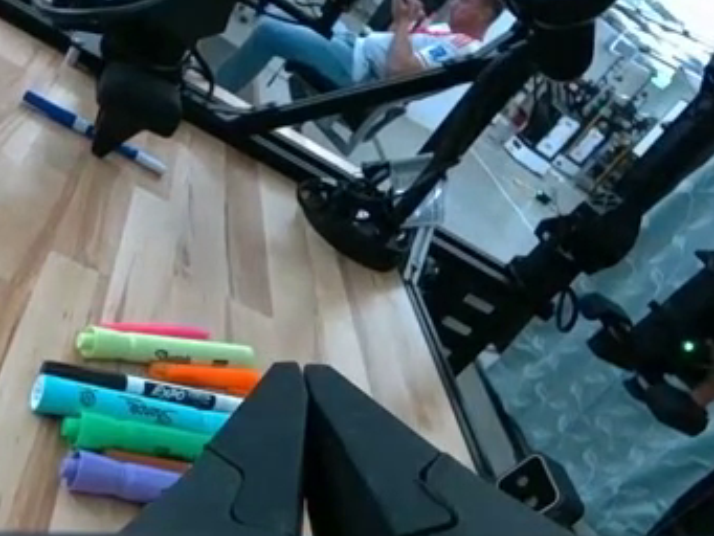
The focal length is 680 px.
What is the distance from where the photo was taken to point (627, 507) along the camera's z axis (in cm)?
254.4

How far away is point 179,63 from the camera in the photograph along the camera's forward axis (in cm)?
50.5

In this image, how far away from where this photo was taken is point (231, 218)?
2.058 feet

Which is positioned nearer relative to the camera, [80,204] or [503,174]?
[80,204]

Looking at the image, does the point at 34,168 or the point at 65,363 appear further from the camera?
the point at 34,168

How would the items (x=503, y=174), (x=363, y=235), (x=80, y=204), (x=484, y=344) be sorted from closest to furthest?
(x=80, y=204) < (x=363, y=235) < (x=484, y=344) < (x=503, y=174)

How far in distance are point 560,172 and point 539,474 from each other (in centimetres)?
433.7

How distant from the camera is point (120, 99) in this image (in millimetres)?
486

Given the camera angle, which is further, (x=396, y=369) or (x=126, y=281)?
(x=396, y=369)

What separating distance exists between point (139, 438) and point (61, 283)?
0.130 meters

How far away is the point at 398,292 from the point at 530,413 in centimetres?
247.5

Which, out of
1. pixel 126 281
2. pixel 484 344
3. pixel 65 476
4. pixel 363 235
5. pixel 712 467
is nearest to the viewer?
pixel 65 476

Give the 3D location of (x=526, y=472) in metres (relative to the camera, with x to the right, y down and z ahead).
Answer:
(0.120, 0.148, 0.512)

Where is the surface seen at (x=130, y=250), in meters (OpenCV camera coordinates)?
(-0.166, -0.013, 0.481)

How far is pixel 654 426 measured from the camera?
2571 millimetres

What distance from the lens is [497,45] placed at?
0.751 meters

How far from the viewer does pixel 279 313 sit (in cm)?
54.7

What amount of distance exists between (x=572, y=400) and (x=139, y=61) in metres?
2.697

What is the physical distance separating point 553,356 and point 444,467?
3.108 metres

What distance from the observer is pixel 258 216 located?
26.36 inches

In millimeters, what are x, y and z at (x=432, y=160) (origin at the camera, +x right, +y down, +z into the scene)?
(79, -118, 770)

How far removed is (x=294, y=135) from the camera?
0.844 meters

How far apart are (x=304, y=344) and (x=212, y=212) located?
0.538 feet
